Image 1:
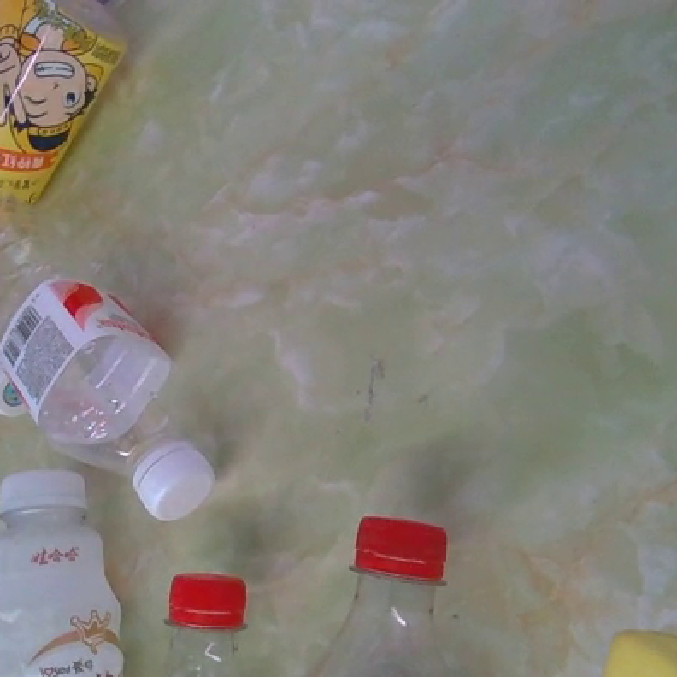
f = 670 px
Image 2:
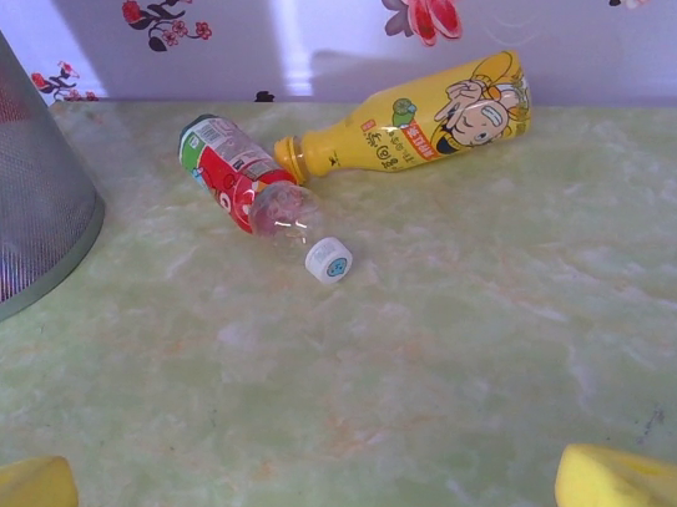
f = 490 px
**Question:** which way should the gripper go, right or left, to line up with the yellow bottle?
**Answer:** right

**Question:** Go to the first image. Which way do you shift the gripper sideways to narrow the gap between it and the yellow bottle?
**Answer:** left

